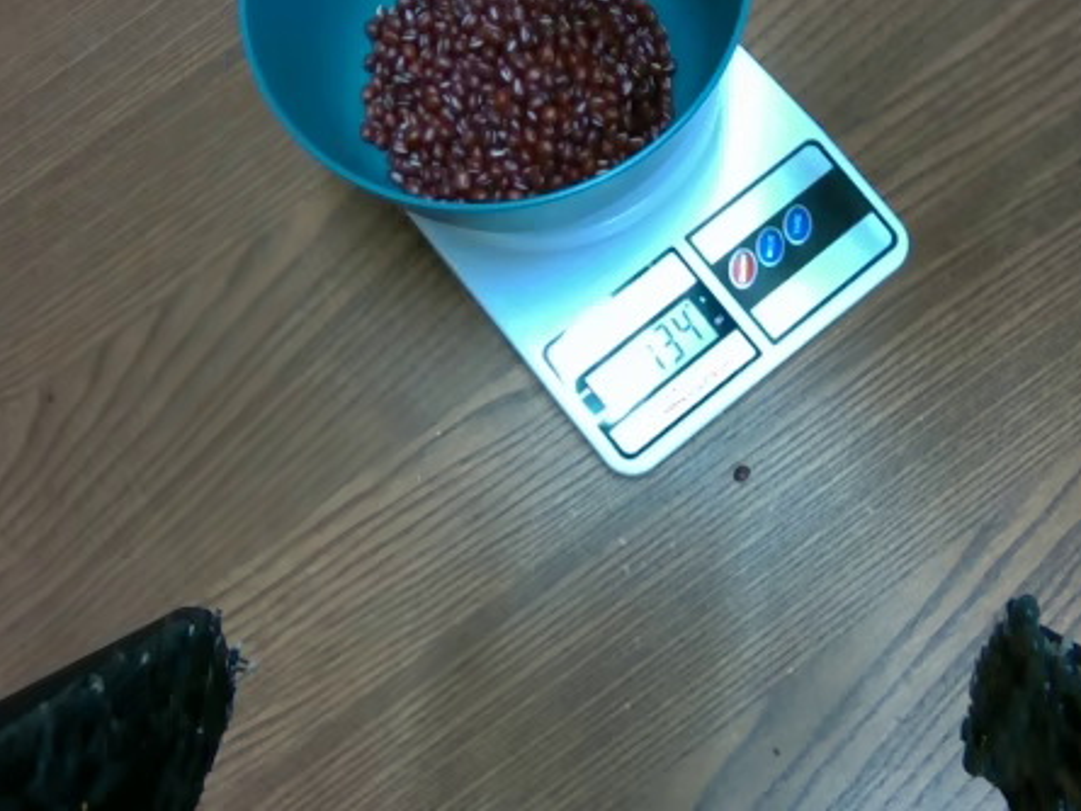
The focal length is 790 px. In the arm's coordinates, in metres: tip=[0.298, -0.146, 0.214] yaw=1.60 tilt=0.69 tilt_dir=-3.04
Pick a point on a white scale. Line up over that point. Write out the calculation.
White scale: at (652, 302)
Spot straight below the gripper: (647, 589)
Error right in the image ≈ 0.003 m
Error up in the image ≈ 0.109 m
Image right, in the arm's axes = (cos(yaw), sin(yaw)) = (cos(1.60), sin(1.60)) = (-0.029, 1.000)
Image up, in the arm's axes = (-sin(yaw), cos(yaw)) = (-1.000, -0.029)
Move = error right × image right + error up × image up = 0.003 × (-0.029, 1.000) + 0.109 × (-1.000, -0.029) = (-0.109, 0.000) m
Goal = tip + move = (0.298, -0.146) + (-0.109, 0.000) = (0.189, -0.146) m
Length of the move = √((-0.109)² + 0.000²) = 0.109 m
Lined up before the move (within 0.02 m)? 0.109 ≥ 0.02, so no
